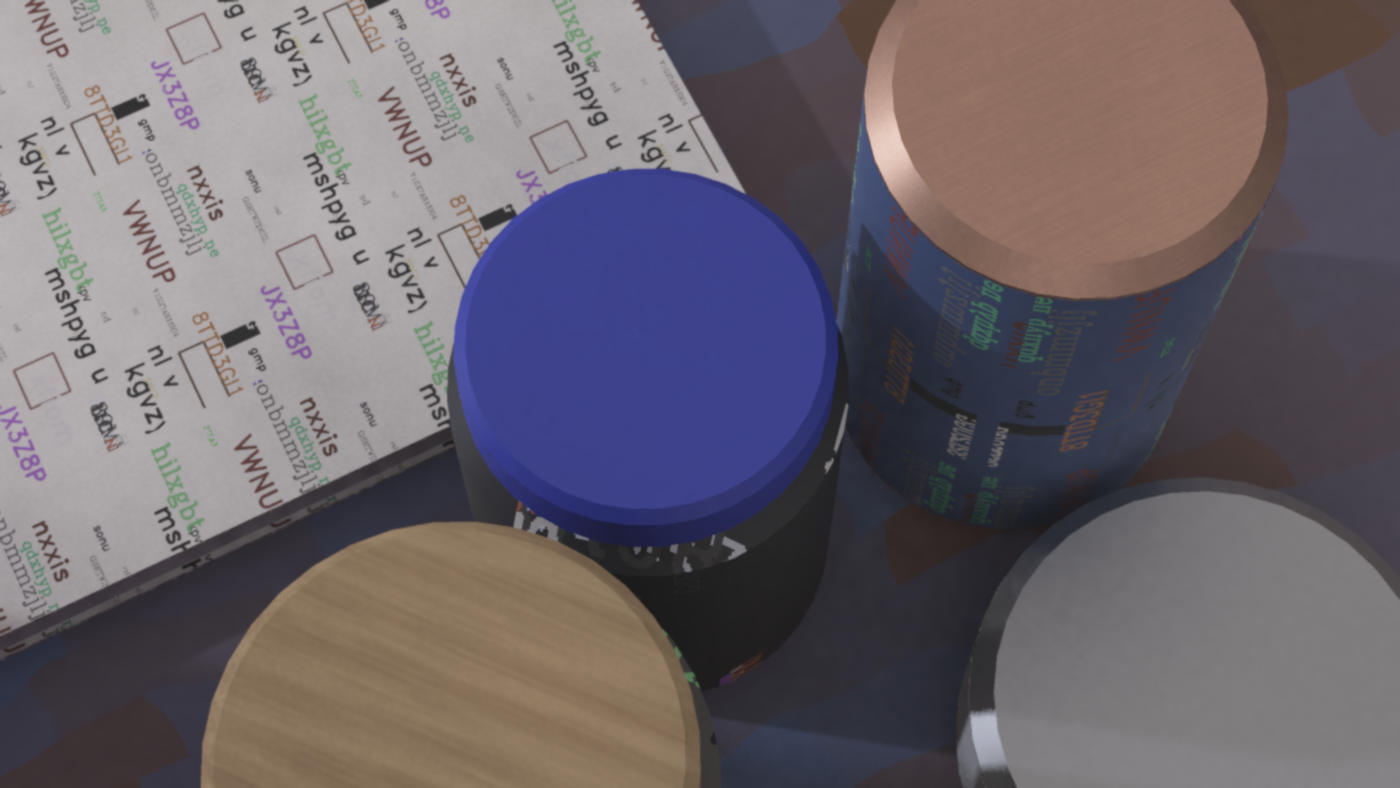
point-to-point distance the jar located at 659,402–point 1017,85 = 7.4 cm
camera-to-can located at 1045,239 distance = 41.3 cm
the jar located at 659,402 camera depth = 42.3 cm
distance from camera to point 1103,680 = 47.8 cm
depth of point 1017,85 = 42.2 cm
direct distance the can located at 1045,239–point 1338,600 = 11.0 cm
distant one of point 1338,600, point 1127,215 = point 1338,600
